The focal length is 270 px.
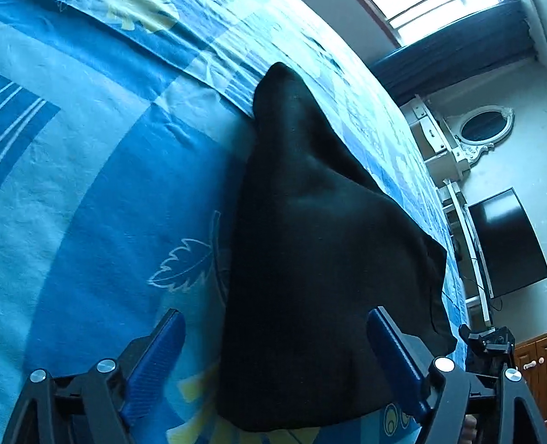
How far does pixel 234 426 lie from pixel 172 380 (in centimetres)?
3.9

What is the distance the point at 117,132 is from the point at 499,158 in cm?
301.7

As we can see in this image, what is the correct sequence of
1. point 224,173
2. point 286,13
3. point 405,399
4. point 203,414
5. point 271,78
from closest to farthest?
1. point 405,399
2. point 203,414
3. point 224,173
4. point 271,78
5. point 286,13

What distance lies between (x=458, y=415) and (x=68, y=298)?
5.21 inches

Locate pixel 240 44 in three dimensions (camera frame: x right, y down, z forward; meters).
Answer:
(-0.040, -0.214, 0.271)

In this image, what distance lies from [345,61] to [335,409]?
95.2cm

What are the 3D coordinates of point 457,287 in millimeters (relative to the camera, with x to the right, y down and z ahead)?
(637, 213, 750)

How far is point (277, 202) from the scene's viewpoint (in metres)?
0.147

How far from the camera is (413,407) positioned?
0.060m

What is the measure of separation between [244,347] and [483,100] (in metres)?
3.696

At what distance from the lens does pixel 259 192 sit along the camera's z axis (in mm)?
151

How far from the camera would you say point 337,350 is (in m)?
0.132

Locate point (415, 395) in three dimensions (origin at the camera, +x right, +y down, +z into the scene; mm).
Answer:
(44, 53, 61)

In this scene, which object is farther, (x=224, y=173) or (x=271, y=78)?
(x=271, y=78)

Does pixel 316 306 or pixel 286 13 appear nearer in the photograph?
pixel 316 306

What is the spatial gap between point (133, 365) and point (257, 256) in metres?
0.079

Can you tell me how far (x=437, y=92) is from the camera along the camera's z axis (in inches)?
102.36

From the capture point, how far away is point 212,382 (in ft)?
0.342

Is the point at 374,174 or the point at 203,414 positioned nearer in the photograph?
the point at 203,414

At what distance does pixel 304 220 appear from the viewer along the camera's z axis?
0.157 m

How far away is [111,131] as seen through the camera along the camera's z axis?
0.387 ft

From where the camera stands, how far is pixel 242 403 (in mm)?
98

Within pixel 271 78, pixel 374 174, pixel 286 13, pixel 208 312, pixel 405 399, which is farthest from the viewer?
pixel 286 13
